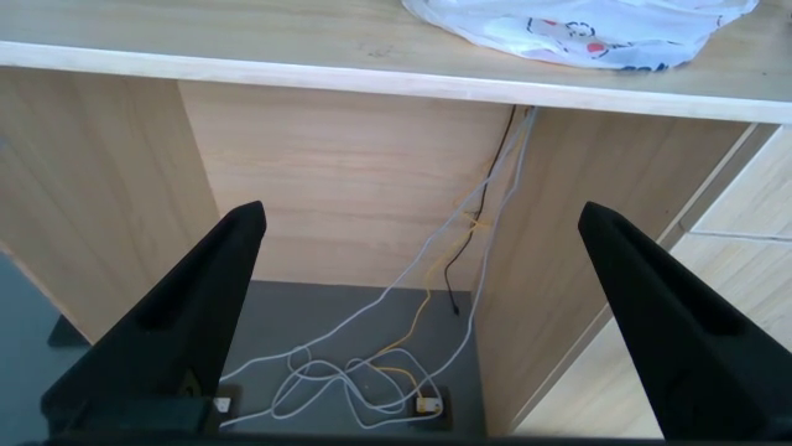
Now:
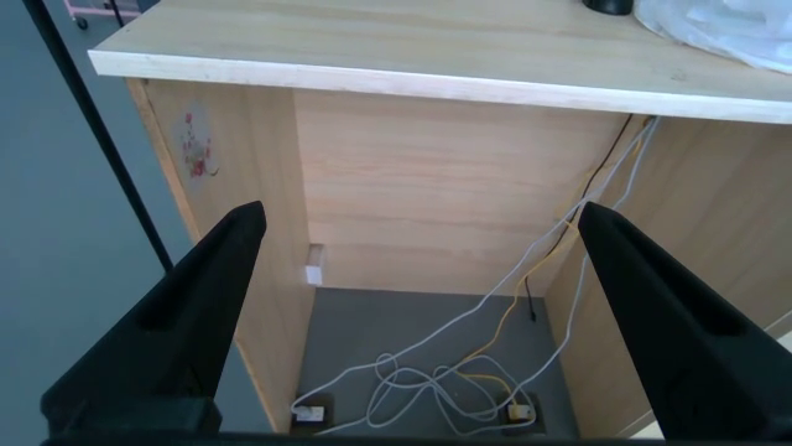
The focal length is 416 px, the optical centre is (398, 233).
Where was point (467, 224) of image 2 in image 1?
[377, 217]
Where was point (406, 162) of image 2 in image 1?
[303, 153]
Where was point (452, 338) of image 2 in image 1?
[370, 331]
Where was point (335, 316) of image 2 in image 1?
[256, 307]
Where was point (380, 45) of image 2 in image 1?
[63, 19]
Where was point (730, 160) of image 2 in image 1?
[581, 149]
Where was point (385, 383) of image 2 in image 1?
[295, 375]
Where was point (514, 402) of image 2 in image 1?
[419, 394]
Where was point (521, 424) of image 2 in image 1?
[427, 416]
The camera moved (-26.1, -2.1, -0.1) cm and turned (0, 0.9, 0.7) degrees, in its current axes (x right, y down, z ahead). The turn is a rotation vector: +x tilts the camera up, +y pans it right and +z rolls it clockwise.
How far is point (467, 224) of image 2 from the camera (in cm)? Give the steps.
Same point in image 1: (377, 217)
Lens distortion: small
Without the rotation = (377, 217) rotated by (0, -0.9, -0.7) degrees = (370, 217)
Parallax in x = 370 - 467 = -97 px
Pixels from centre = 370 - 398 = -28 px
Depth = (focal length * move right - pixels from centre * move ahead) / parallax = (416 * (-26.1) - (-28) * (-0.1)) / (-97) = (-10857.6 - 2.8) / (-97) = -10860.4 / (-97) = 112.0 cm
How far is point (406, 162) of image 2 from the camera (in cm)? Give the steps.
Same point in image 1: (303, 153)
Lens distortion: small
Without the rotation = (303, 153) rotated by (0, -0.9, -0.7) degrees = (295, 154)
Parallax in x = 295 - 406 = -111 px
Pixels from centre = 295 - 398 = -103 px
Depth = (focal length * move right - pixels from centre * move ahead) / parallax = (416 * (-26.1) - (-103) * (-0.1)) / (-111) = (-10857.6 - 10.3) / (-111) = -10867.9 / (-111) = 97.9 cm
